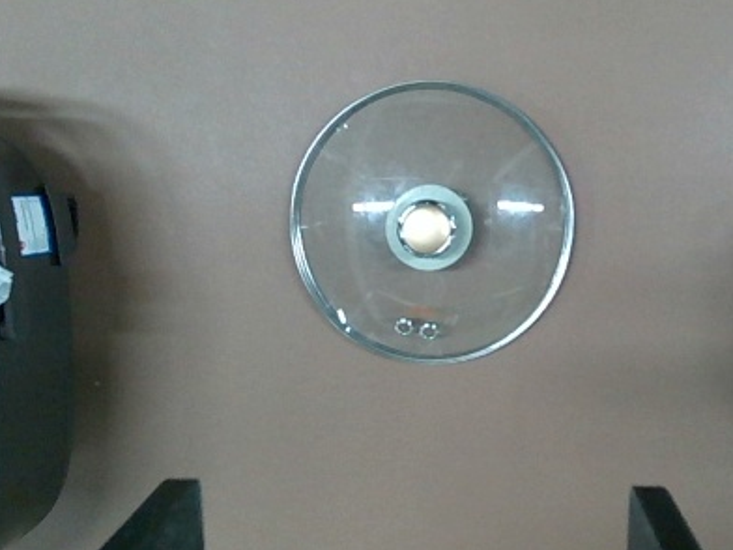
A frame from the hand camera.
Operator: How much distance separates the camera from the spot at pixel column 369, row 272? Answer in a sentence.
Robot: The z-distance from the camera to the spot at pixel column 369, row 272 is 24.8 inches.
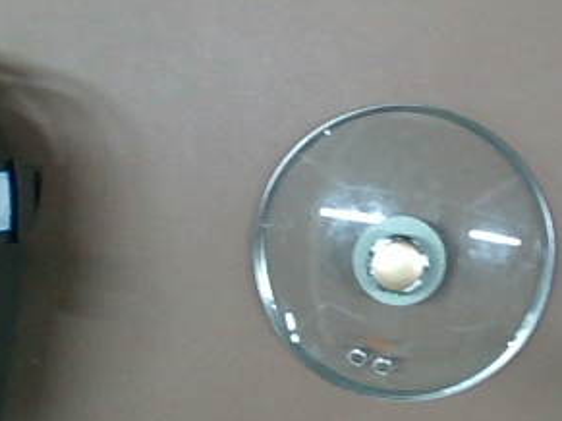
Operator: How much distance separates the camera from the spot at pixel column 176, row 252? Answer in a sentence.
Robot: The z-distance from the camera to the spot at pixel column 176, row 252 is 25.2 inches.
